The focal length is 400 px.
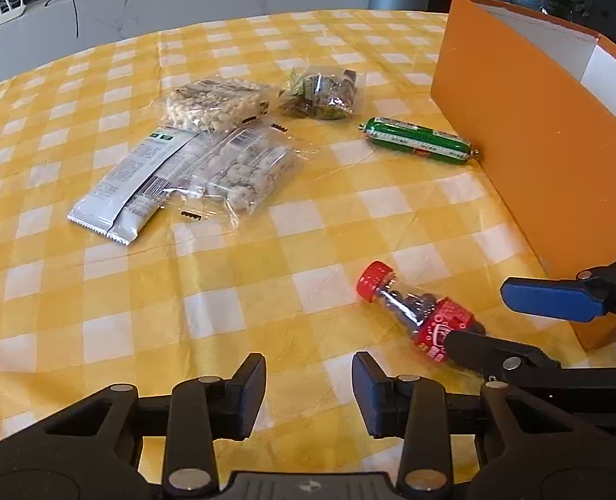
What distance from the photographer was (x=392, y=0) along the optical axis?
4.402ft

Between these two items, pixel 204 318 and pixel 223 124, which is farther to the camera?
pixel 223 124

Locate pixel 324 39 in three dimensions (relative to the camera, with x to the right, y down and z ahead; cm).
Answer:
(2.0, -25.9, 44.8)

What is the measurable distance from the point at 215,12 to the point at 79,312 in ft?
4.826

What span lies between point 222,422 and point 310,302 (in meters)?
0.120

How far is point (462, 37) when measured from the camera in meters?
0.301

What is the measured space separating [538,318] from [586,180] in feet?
0.294

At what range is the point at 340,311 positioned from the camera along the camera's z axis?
213 mm

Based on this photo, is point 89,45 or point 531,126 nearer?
point 531,126

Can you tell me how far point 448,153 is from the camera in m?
0.292

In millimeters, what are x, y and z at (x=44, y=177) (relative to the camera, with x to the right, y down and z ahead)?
(-214, -62, 274)

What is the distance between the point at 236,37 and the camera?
0.446 m

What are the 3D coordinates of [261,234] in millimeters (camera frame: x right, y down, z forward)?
(-28, -10, 244)

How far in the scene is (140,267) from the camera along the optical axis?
224mm

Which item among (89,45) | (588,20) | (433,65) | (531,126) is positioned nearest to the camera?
(531,126)

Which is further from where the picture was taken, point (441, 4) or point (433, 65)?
point (441, 4)

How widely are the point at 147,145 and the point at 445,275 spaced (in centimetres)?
23.2

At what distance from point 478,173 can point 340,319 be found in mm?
177

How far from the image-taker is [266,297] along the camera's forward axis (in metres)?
0.216

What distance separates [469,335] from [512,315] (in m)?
0.073

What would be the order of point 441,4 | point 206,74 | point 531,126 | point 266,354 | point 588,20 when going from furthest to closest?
point 588,20 → point 441,4 → point 206,74 → point 531,126 → point 266,354

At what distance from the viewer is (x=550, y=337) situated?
20.6 centimetres

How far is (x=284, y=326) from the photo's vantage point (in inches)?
8.11
